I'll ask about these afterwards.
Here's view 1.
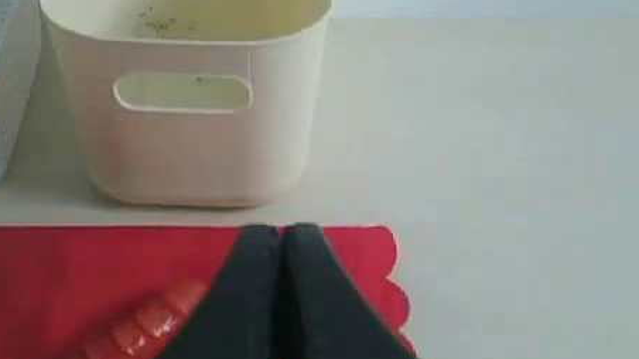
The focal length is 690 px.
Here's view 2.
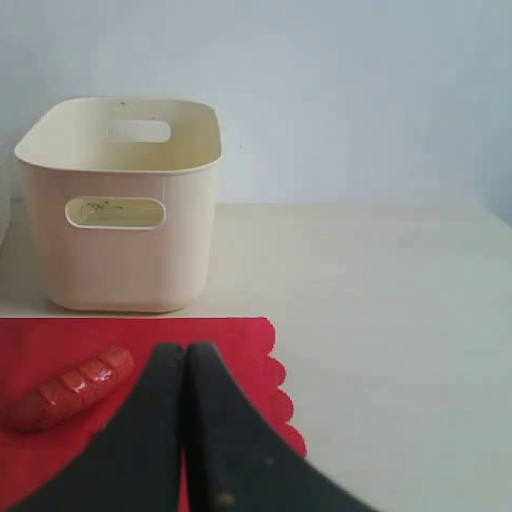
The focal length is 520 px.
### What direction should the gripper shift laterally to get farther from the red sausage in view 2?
right

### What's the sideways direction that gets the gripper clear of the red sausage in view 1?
right

